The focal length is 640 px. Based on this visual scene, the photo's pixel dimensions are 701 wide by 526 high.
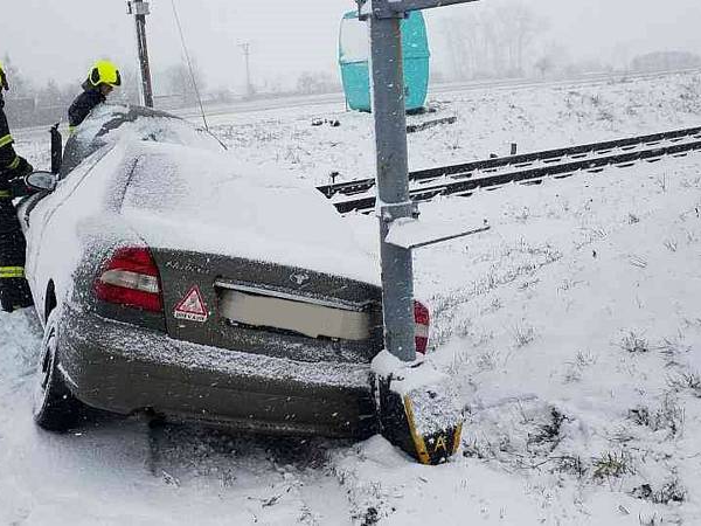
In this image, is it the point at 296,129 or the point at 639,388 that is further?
the point at 296,129

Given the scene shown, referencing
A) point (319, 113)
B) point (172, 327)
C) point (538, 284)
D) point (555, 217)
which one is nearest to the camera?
point (172, 327)

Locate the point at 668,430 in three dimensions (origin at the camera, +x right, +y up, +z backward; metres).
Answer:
(1.37, -0.72, -2.85)

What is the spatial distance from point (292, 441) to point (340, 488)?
524mm

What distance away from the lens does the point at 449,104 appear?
21.9 metres

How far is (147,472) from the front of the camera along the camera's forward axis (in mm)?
2750

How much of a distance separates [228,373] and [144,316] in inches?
15.9

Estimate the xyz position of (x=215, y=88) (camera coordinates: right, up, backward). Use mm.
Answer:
(-11140, 14416, -52202)

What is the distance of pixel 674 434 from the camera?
9.26 feet

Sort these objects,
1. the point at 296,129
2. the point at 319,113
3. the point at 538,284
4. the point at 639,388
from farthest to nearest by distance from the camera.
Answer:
1. the point at 319,113
2. the point at 296,129
3. the point at 538,284
4. the point at 639,388

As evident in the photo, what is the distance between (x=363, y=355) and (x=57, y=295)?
1.41 meters

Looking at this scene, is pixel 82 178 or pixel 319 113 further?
pixel 319 113

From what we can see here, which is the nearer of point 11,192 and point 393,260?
point 393,260

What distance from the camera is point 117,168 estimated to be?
3092 millimetres

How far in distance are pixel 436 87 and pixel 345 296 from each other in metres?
44.0

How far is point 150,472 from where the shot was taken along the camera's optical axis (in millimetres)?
2755

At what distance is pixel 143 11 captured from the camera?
521 inches

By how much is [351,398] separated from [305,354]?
297mm

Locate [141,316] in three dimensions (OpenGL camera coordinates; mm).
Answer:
(-822, -210, -2478)

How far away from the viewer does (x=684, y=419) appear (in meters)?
2.91

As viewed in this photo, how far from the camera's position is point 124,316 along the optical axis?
2468 millimetres

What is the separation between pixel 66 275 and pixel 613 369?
2712mm

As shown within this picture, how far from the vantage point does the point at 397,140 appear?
270 centimetres
